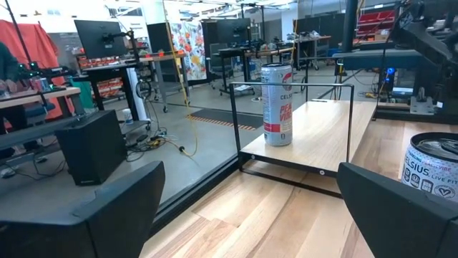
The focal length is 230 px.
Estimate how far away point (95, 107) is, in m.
3.559
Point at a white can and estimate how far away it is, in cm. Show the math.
Pixel: (275, 72)
Opposite edges: (276, 63), (278, 145)
Size in pixels = sqrt((278 - 276)**2 + (145 - 63)**2) = 82 px
Physical size ~ 15.8 cm
Depth = focal length * physical size / size in pixels = 230 * 15.8 / 82 = 44.3 cm
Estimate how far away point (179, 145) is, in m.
2.861
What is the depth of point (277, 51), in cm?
484.7
